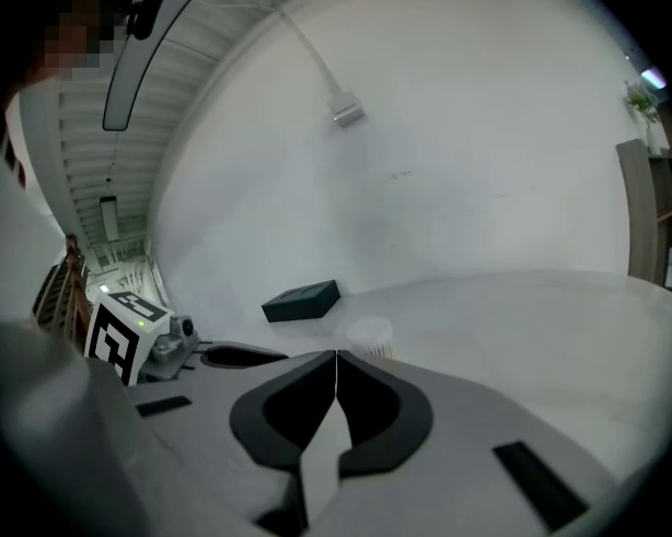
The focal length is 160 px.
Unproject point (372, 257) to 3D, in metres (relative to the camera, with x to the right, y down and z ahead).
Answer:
(0.111, -0.033, 0.493)

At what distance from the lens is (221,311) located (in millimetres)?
993

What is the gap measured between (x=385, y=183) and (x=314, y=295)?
1.221 feet

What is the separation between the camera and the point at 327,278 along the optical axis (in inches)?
22.60

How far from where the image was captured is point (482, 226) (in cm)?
34.3

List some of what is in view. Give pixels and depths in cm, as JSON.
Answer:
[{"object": "container", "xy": [371, 337], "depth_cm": 18.3}]

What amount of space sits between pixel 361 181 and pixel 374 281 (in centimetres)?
30.6

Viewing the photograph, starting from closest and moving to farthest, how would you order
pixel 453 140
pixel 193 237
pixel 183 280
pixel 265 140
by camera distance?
pixel 453 140
pixel 265 140
pixel 193 237
pixel 183 280

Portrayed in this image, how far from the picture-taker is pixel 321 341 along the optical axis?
13.41 inches

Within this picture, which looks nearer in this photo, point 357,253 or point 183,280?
point 357,253

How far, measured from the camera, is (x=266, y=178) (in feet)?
1.848

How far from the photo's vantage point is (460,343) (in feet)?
0.649

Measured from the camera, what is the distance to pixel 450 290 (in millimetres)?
350

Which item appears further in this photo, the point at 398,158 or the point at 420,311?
the point at 398,158

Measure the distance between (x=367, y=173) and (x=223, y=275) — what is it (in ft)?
2.967

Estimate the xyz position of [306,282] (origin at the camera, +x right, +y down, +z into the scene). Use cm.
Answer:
(-10.9, 5.4, 61.3)

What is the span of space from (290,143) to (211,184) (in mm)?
554

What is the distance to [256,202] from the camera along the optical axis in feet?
2.005
